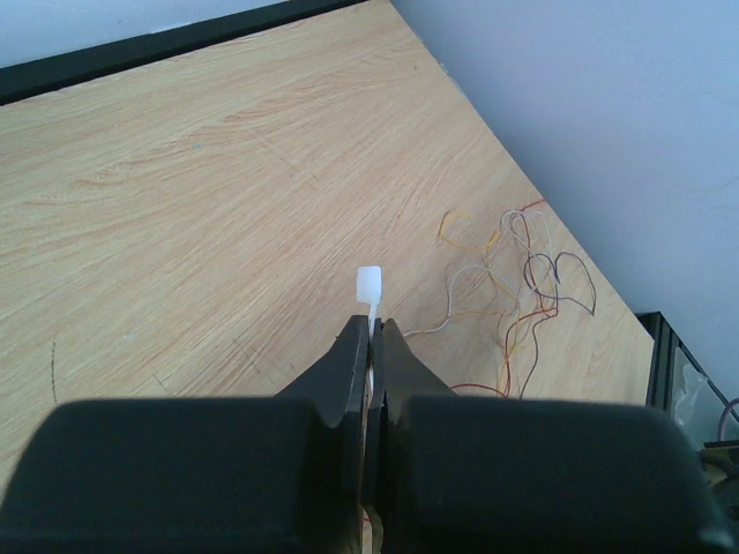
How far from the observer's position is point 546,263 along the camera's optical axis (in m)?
0.64

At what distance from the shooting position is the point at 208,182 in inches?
14.80

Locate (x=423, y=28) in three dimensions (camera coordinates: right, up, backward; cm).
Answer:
(8.6, 40.3, -72.3)

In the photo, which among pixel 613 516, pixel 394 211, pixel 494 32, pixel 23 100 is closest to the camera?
pixel 613 516

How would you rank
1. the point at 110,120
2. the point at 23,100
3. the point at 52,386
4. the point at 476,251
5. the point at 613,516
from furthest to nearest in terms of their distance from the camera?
the point at 476,251, the point at 110,120, the point at 23,100, the point at 52,386, the point at 613,516

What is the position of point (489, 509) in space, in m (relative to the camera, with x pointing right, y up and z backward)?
(0.008, -0.015, -0.030)

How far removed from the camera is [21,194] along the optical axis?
0.29 m

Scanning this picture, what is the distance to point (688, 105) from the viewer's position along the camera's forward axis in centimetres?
60.9

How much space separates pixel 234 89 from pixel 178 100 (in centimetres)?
6.2

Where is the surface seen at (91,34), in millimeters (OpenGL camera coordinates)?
(-234, 205, -376)

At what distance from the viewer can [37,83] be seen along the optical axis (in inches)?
13.17

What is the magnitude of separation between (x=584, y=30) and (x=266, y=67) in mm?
451

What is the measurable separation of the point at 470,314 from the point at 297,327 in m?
0.22

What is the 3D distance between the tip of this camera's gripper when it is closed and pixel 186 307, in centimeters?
21.9

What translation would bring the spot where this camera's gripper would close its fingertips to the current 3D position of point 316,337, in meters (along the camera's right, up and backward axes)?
(-0.038, -0.032, -0.232)

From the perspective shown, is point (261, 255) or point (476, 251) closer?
point (261, 255)

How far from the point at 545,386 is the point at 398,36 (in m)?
0.51

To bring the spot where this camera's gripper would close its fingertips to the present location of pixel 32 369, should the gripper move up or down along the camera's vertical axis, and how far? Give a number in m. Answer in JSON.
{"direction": "down", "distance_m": 0.036}

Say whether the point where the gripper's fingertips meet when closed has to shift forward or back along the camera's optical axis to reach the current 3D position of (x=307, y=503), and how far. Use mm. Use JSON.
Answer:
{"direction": "back", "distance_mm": 112}

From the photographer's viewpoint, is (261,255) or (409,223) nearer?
(261,255)

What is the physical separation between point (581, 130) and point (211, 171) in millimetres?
574

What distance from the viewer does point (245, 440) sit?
3.3 cm

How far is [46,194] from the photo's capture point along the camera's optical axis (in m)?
0.30

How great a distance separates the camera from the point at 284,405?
3.4cm

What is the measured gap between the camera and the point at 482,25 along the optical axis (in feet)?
2.23

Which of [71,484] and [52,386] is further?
[52,386]

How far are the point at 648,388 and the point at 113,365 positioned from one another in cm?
72.0
